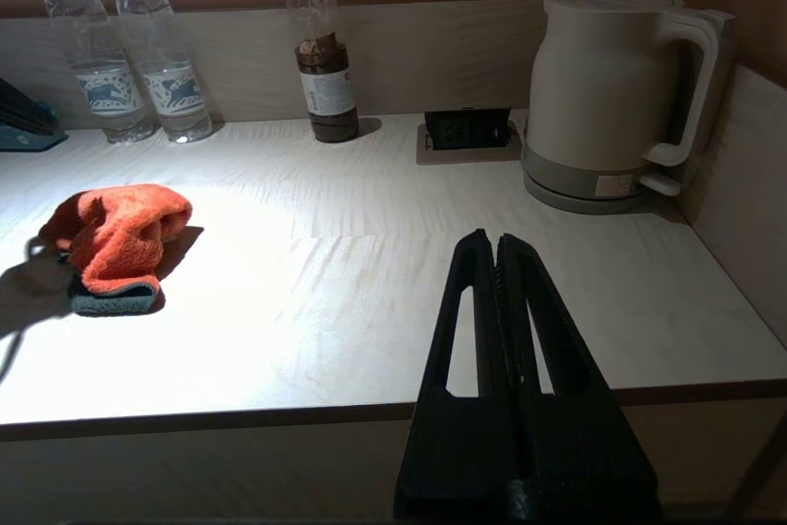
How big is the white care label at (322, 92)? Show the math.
True span: about 5.9 cm
Edge pixels: (305, 96), (351, 87)
Span in the image = sqrt((351 - 305)^2 + (96 - 87)^2) = 47 px
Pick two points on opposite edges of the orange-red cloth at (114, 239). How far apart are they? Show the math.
True span: about 12.5 cm
Edge pixels: (49, 242), (175, 237)
Span in the image = sqrt((175 - 49)^2 + (242 - 237)^2) = 126 px
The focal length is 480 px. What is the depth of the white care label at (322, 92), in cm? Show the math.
Distance from the camera = focal length * true span / span in the image = 480 * 5.9 / 47 = 60.3 cm
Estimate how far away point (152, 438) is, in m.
0.325
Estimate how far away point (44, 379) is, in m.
0.341
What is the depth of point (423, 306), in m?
0.396
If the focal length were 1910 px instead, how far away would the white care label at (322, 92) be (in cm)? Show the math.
Distance from the camera = focal length * true span / span in the image = 1910 * 5.9 / 47 = 239.8 cm
